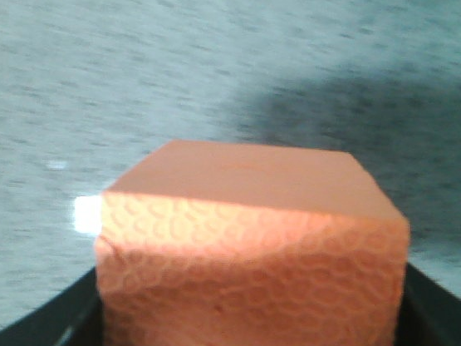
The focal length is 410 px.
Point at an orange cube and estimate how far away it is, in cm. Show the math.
Location: (253, 240)
Edges: (95, 249), (407, 249)
Size in the image = 407 − 95 = 312 px
Physical size ≈ 6.1 cm
Depth = focal length × physical size / size in the image = 410 × 6.1 / 312 = 8.0 cm
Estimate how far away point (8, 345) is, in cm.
6.4
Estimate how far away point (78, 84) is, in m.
0.191
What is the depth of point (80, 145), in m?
0.194
